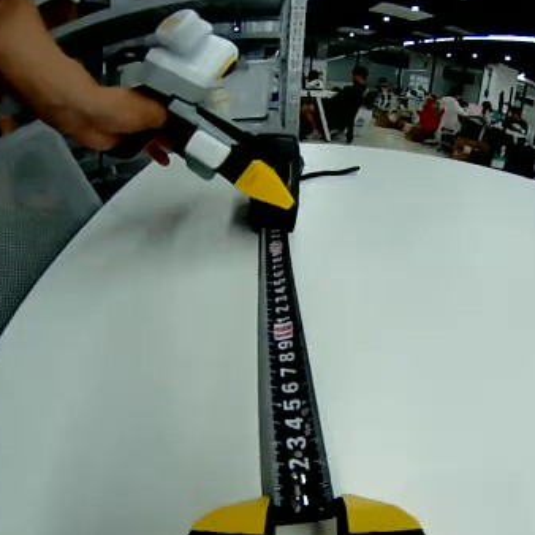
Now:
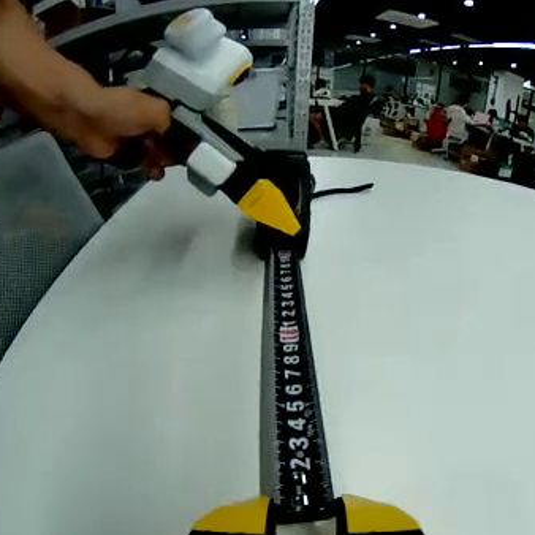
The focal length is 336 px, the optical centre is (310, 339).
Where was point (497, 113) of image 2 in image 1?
[491, 105]
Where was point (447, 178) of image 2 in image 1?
[439, 164]
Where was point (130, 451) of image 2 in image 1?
[129, 406]
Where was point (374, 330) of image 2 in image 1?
[362, 296]
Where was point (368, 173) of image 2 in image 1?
[358, 159]
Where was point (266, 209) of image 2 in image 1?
[260, 186]
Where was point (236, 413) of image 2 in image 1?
[231, 369]
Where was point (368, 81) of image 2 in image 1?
[360, 72]
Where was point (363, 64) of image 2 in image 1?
[356, 55]
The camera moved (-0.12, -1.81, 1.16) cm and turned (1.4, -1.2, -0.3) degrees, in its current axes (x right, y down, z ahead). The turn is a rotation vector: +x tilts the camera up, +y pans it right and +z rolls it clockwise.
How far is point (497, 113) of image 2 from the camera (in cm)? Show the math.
Match in image 1: (491, 105)
Lens distortion: too large to triangulate
Depth by eye ~ 376.0 cm
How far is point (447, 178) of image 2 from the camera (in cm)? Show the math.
Match in image 1: (439, 164)
Lens distortion: too large to triangulate
Depth by eye ~ 55.7 cm
